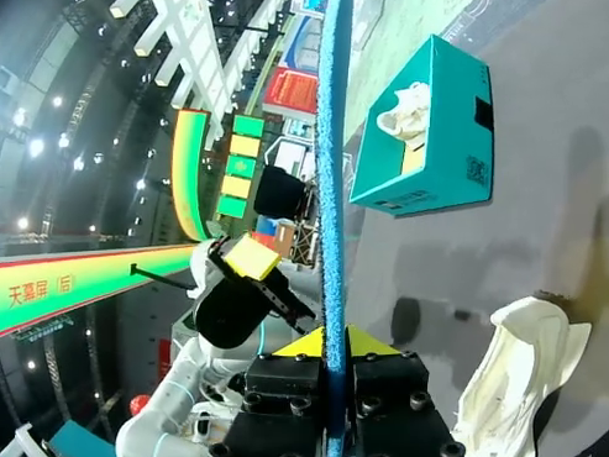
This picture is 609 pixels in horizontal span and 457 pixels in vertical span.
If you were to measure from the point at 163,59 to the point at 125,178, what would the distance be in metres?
3.358

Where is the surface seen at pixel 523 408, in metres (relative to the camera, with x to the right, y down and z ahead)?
(0.179, 0.155, 0.121)

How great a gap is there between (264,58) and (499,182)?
9317 mm

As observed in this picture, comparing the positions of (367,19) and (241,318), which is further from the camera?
(367,19)

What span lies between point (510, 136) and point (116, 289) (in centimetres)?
802.2

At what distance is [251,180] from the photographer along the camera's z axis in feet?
25.330

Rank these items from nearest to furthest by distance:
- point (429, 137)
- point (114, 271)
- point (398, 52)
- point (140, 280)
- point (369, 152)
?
point (429, 137)
point (369, 152)
point (398, 52)
point (114, 271)
point (140, 280)

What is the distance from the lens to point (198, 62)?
6303 mm

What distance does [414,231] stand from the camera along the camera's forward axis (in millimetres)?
577

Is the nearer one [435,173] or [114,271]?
[435,173]

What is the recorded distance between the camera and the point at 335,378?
0.266ft

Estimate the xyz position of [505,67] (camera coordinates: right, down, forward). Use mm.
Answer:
(356, -304, 303)

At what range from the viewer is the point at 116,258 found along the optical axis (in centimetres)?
564.9

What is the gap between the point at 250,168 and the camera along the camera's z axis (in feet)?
25.307

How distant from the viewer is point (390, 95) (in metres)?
0.585

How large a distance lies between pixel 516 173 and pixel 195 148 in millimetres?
7894

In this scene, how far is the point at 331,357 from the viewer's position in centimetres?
8.3

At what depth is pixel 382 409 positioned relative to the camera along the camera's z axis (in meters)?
0.062

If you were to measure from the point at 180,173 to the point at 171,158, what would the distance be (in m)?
0.694

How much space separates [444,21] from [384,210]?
2789 mm

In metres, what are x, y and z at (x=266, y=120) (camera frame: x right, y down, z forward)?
(-1.221, -3.260, 7.423)

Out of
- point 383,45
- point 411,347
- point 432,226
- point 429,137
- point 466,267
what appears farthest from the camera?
point 383,45

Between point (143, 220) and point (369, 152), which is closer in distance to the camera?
point (369, 152)
